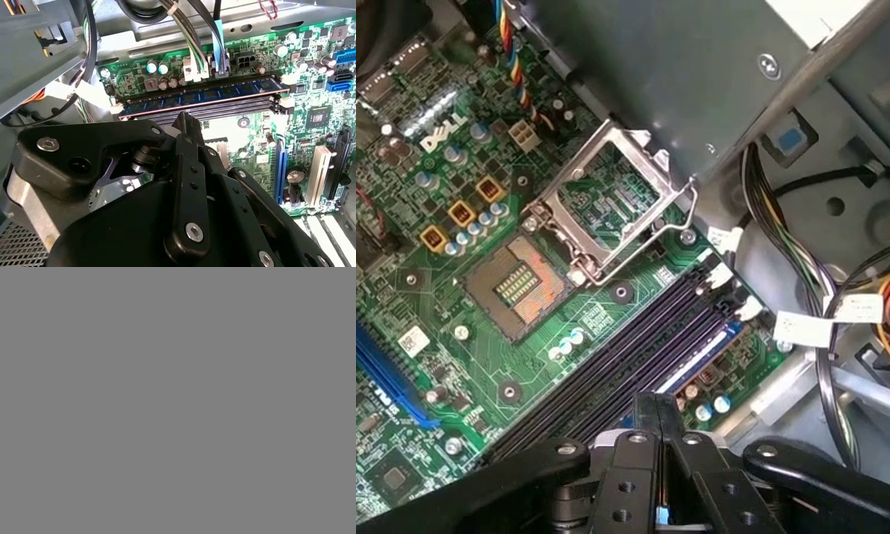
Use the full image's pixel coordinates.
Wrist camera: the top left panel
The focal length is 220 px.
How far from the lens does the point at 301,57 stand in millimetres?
184

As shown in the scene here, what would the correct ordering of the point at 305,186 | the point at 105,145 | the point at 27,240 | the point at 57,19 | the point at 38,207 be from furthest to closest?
the point at 305,186 → the point at 27,240 → the point at 57,19 → the point at 105,145 → the point at 38,207

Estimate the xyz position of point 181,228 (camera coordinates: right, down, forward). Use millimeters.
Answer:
(1, 27, 61)

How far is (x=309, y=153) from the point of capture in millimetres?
240

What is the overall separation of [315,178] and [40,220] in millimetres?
264

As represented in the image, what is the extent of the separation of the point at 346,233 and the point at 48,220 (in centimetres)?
34.1

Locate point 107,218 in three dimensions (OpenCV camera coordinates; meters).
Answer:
(-0.020, 0.024, 0.062)

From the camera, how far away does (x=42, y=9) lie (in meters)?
0.136

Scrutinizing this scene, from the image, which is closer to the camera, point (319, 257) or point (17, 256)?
point (319, 257)

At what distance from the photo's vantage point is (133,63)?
0.624 feet

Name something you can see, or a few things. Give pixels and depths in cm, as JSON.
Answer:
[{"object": "ram", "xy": [201, 96], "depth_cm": 18.0}]

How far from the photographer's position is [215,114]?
20.9 centimetres

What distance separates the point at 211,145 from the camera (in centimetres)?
23.6

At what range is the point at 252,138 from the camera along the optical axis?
231 mm

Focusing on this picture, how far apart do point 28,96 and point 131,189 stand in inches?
6.11

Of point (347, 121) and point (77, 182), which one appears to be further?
point (347, 121)

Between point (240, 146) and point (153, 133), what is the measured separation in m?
0.152

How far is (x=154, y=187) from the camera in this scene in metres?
0.083
